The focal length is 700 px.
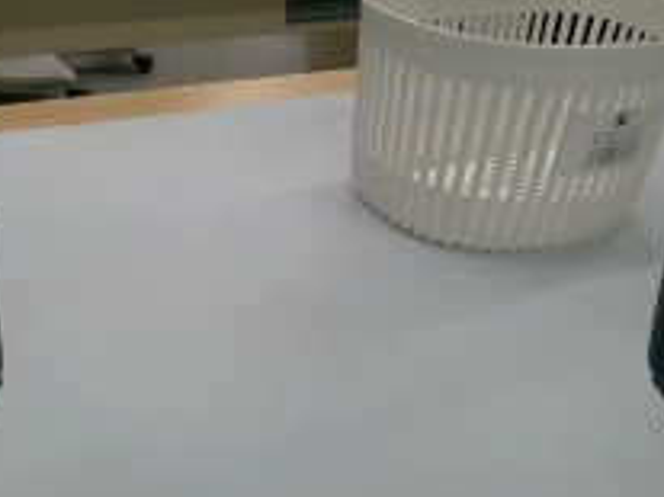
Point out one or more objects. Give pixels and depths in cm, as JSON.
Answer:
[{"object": "small white sticker", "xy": [620, 142], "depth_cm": 31.0}, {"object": "white slotted plastic basket", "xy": [511, 133], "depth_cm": 29.4}]

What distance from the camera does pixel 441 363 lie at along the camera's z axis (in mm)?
266

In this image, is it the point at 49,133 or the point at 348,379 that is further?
the point at 49,133

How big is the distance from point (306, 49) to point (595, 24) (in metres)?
1.849

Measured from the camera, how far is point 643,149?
32.3cm

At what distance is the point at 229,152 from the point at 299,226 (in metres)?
0.086

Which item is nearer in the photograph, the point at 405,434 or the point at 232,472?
the point at 232,472

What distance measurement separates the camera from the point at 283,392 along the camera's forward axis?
24.5 centimetres

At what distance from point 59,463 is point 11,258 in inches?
4.66

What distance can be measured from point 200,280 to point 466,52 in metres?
0.143

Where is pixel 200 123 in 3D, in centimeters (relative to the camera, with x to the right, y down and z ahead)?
(-8.3, -7.8, 42.7)

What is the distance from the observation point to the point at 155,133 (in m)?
0.409

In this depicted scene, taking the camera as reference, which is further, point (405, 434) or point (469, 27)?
point (469, 27)

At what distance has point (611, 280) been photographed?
1.060ft

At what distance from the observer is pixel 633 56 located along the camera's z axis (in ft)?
0.924

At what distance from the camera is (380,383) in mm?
253

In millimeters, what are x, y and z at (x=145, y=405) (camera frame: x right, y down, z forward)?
(-63, 53, 232)

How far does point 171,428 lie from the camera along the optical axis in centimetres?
22.5
